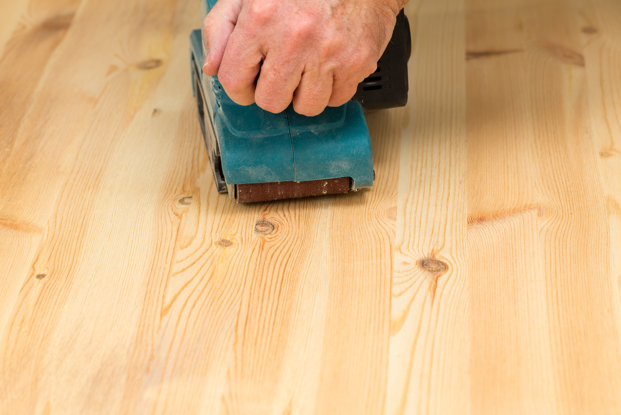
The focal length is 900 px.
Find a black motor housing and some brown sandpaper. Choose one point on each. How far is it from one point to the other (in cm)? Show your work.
Black motor housing: at (388, 72), depth: about 62.3 cm
Brown sandpaper: at (290, 189), depth: about 60.0 cm
Difference in the image plane: about 10.5 cm
Depth difference = 62.3 - 60.0 = 2.3 cm
Distance = sqrt(difference in the image plane^2 + depth difference^2) = sqrt(10.5^2 + 2.3^2) = 10.7 cm
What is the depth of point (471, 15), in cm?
81.5
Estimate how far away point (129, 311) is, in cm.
54.7
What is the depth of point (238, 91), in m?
0.554
